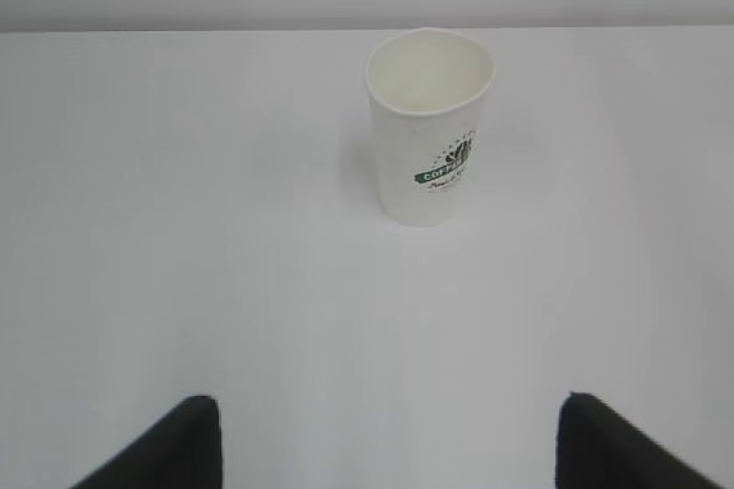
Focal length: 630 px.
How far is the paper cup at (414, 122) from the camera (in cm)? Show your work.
Physical size ≈ 12.9 cm
Edges: (388, 212), (441, 30)
Size in the image = √((441 − 388)² + (212 − 30)²) = 190 px
Distance from the camera = focal length × physical size ÷ size in the image = 630 × 12.9 ÷ 190 = 42.8 cm
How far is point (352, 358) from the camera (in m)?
0.401
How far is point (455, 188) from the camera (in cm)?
45.2
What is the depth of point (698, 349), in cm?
40.7
